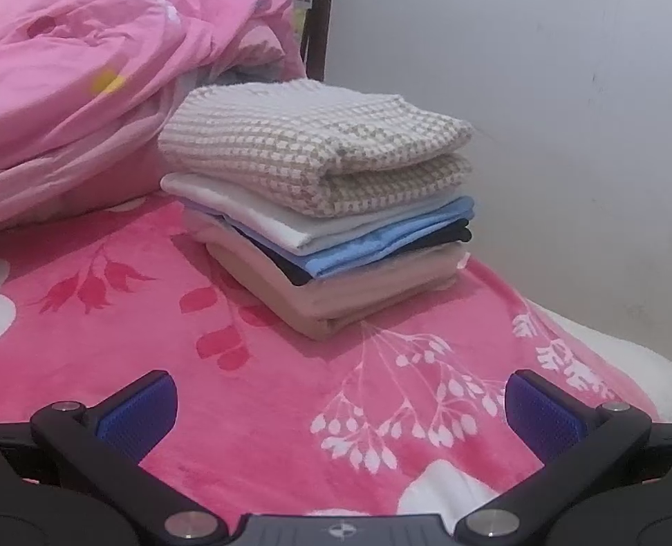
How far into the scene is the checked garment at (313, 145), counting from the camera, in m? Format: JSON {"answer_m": 0.405}
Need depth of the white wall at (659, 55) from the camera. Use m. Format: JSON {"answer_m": 0.896}
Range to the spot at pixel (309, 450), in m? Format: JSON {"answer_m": 0.362}
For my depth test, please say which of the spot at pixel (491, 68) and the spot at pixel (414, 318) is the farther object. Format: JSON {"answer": "spot at pixel (491, 68)"}
